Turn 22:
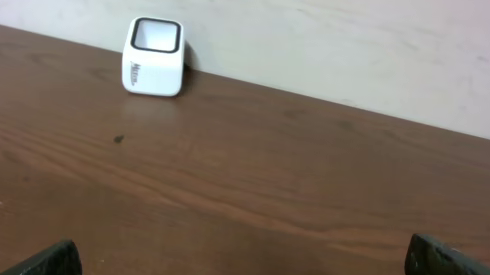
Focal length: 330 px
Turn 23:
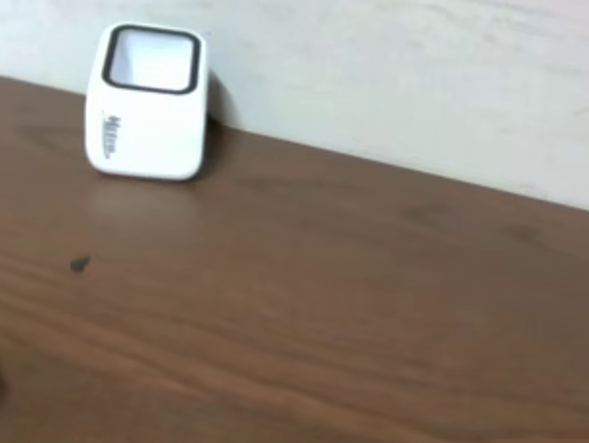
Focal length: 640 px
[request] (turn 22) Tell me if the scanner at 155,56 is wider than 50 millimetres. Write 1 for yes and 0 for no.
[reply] 1
